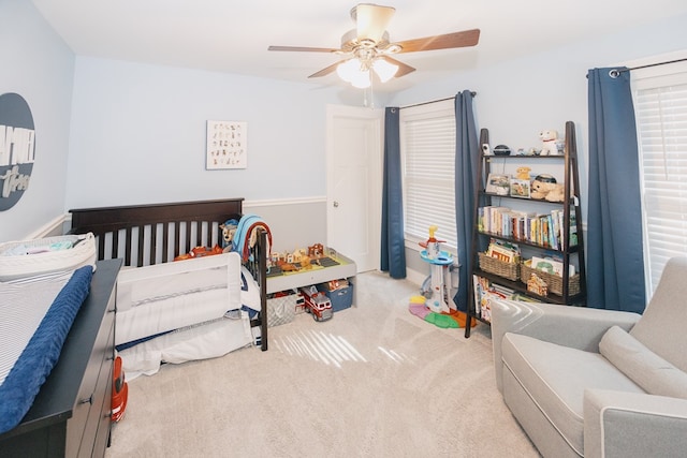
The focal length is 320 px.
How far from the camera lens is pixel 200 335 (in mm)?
2328

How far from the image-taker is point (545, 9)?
184cm

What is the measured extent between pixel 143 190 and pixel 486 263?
3.04m

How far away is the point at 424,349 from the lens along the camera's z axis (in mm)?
2502

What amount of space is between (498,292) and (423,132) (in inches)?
77.4

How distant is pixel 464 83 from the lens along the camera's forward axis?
3.10 metres

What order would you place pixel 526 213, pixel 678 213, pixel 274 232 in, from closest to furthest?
pixel 678 213 < pixel 526 213 < pixel 274 232

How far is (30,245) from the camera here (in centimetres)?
153

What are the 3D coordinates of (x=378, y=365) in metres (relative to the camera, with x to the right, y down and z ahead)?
(0.25, 0.98, 2.31)

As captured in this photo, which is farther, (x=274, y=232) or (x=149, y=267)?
(x=274, y=232)

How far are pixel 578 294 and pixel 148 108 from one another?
3.73 meters

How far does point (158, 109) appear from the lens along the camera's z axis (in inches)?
113

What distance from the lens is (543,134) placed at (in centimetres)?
236

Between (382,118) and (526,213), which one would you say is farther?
(382,118)

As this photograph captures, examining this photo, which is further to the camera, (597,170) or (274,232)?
(274,232)

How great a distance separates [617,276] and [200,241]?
10.8ft

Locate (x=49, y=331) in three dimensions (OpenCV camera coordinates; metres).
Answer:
(-0.66, 0.23, 0.73)

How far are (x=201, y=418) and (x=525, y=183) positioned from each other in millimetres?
2671

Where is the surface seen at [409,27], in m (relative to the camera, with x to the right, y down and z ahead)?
(0.42, -1.29, 2.06)

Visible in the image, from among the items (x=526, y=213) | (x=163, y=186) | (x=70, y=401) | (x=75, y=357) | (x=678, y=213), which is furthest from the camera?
(x=163, y=186)

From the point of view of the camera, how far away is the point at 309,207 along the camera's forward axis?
3.68 m

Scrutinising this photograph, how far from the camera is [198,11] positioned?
1863mm

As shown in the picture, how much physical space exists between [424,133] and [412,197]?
0.76 meters
